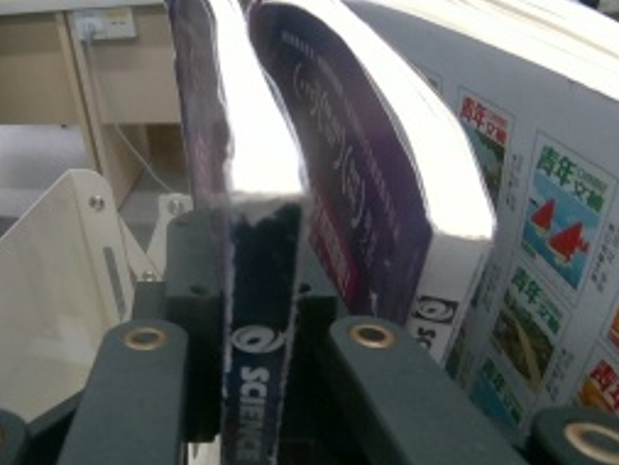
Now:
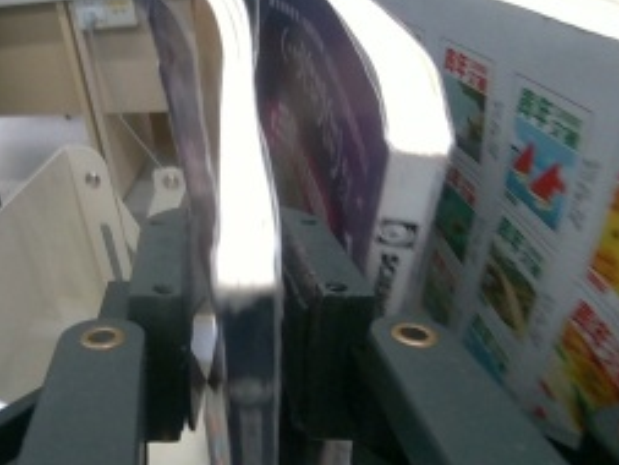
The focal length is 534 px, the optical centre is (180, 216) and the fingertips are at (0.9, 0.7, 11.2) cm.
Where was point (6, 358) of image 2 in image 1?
[7, 377]
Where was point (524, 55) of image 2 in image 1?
[547, 113]
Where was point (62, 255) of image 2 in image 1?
[64, 277]
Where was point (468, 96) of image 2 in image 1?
[485, 146]
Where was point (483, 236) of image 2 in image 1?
[497, 283]
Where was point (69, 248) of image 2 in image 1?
[71, 270]
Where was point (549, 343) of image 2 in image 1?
[566, 398]
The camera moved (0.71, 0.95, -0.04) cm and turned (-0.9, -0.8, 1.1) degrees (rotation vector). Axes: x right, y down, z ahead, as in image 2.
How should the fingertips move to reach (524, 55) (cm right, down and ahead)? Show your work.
Same point in image 1: (547, 113)
Lens distortion: small
Corrected for the turn = (547, 113) rotated by (0.9, 0.8, -1.1) degrees = (557, 96)
Disparity in y = 96 - 55 = 41 px
Pixels from centre = 96 - 216 = -120 px
Depth = (focal length × move down - pixels from centre × move ahead) / disparity = (534 × 0.95 - (-120) × (-0.04)) / 41 = (507.3 - 4.8) / 41 = 502.5 / 41 = 12.3 cm
Right of the camera = (x - centre x) × depth / focal length = (524 - 180) × 12.3 / 534 = 7.9 cm
Down from the camera = (y - centre y) × depth / focal length = (55 - 216) × 12.3 / 534 = -3.7 cm
From the fingertips = (right, down, depth) - fingertips = (7.9, -3.7, 12.3) - (0.9, 0.7, 11.2) = (7.0, -4.4, 1.1) cm
Would closing now pinch that exact spot? no
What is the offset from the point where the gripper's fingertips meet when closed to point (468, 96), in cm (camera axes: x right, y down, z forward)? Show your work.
Same point in image 1: (485, 146)
Lens distortion: small
Corrected for the turn = (485, 146) rotated by (0.9, 0.8, -1.1) degrees = (494, 131)
Disparity in y = 131 - 96 = 35 px
Pixels from centre = 131 - 216 = -85 px
Depth = (focal length × move down - pixels from centre × move ahead) / disparity = (534 × 0.95 - (-85) × (-0.04)) / 35 = (507.3 - 3.4) / 35 = 503.9 / 35 = 14.4 cm
Right of the camera = (x - centre x) × depth / focal length = (468 - 180) × 14.4 / 534 = 7.8 cm
Down from the camera = (y - centre y) × depth / focal length = (96 - 216) × 14.4 / 534 = -3.2 cm
From the fingertips = (right, down, depth) - fingertips = (7.8, -3.2, 14.4) - (0.9, 0.7, 11.2) = (6.9, -3.9, 3.2) cm
Would closing now pinch that exact spot? no
